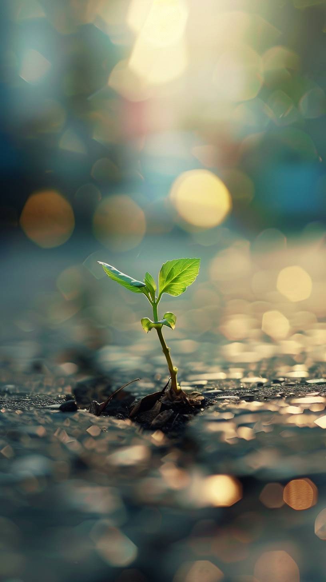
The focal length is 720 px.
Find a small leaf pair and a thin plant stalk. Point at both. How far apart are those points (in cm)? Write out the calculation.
Small leaf pair: at (159, 324), depth ≈ 36.0 cm
Thin plant stalk: at (165, 350), depth ≈ 37.2 cm
Offset across the image ≈ 1.4 cm
Depth offset = 37.2 − 36.0 = 1.2 cm
Distance = √(offset across the image² + depth offset²) = √(1.4² + 1.2²) = 1.8 cm
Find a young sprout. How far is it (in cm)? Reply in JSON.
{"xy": [168, 285], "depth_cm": 38.0}
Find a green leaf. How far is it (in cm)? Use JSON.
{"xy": [123, 279], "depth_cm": 36.2}
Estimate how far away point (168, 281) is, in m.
0.38
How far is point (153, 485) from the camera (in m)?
0.30
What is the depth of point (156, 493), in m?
0.29
